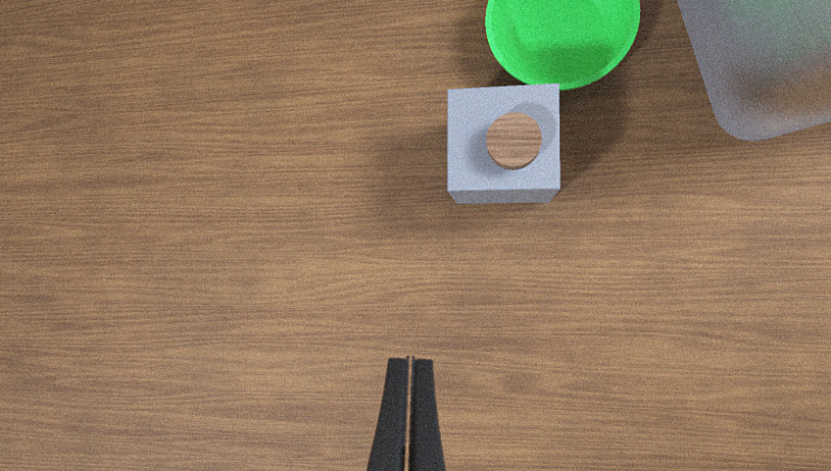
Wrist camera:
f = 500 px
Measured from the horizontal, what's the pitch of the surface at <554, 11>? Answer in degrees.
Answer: 0
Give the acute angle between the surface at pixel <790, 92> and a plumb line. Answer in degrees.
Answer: 0
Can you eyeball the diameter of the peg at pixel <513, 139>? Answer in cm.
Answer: 3
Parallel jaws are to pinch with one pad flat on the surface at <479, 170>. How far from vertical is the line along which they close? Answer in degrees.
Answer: 0
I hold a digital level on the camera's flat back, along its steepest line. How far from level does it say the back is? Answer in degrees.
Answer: 10
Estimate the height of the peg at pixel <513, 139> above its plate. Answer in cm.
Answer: 1
